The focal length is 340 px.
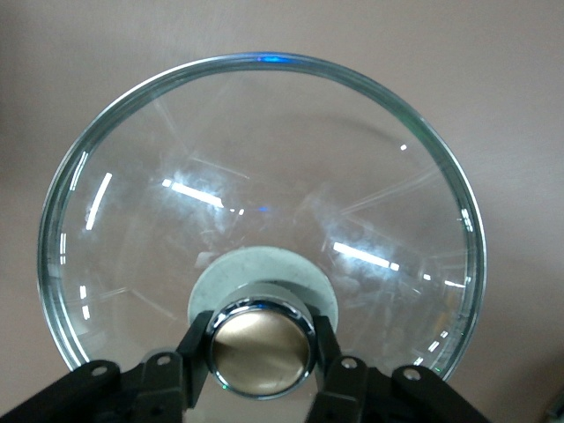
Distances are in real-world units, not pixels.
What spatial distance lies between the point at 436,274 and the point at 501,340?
12.8 centimetres

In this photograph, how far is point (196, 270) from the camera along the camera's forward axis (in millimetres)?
332

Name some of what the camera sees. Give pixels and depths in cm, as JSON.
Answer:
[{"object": "lid knob", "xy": [262, 349], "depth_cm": 13.3}]

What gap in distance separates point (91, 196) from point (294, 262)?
0.159 meters

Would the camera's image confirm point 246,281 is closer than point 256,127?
Yes

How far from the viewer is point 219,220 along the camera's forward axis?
32.2 cm

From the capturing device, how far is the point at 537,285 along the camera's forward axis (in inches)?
13.72

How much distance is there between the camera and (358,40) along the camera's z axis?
0.966ft

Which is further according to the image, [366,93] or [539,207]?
[539,207]

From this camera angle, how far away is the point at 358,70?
0.301 m

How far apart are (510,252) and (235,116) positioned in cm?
30.1

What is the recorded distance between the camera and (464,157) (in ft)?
1.042

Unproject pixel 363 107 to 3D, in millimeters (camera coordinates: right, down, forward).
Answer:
(72, -99, 310)

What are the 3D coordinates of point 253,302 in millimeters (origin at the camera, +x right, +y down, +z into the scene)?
(-12, 35, 135)

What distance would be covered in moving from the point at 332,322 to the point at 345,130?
20.1 cm

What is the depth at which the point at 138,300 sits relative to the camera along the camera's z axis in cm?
33.6

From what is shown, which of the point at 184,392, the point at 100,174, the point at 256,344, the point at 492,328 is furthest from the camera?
the point at 492,328

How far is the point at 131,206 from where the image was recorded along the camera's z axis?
30.6 centimetres
